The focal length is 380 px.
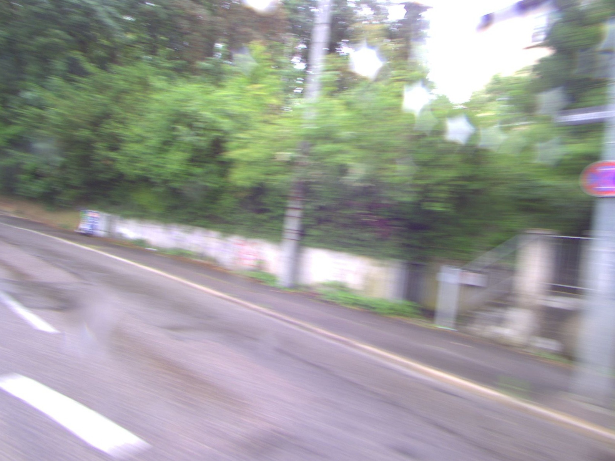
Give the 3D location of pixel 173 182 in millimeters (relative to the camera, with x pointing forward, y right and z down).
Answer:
(12300, -4240, -1465)

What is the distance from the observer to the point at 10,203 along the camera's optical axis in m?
22.7

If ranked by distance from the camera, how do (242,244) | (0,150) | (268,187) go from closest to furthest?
(268,187) → (242,244) → (0,150)

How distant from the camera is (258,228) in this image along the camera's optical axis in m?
11.4

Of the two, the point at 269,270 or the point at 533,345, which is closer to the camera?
the point at 533,345

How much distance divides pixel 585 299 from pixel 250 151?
8211 mm

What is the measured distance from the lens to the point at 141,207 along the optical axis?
16025mm

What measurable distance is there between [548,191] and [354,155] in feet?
13.5

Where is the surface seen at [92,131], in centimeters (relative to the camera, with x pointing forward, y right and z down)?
(1637, -894, -396)

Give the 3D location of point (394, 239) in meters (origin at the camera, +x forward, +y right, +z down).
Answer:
(8.52, 1.97, 0.20)

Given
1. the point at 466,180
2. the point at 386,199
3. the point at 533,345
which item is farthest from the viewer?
the point at 386,199

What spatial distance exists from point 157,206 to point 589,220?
46.1 ft

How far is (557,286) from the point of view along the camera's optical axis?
20.0 feet

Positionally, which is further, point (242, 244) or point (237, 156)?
point (242, 244)

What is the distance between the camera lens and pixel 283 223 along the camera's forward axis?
39.3 ft

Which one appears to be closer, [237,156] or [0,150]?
[237,156]

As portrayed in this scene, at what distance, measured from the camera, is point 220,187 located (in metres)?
12.8

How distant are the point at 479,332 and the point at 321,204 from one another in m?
4.60

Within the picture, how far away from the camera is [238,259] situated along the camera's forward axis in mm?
11987

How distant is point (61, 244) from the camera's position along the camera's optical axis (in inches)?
547

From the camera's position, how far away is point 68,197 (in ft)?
66.0

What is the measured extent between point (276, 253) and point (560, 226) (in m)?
6.92

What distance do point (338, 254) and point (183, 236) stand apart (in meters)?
7.24
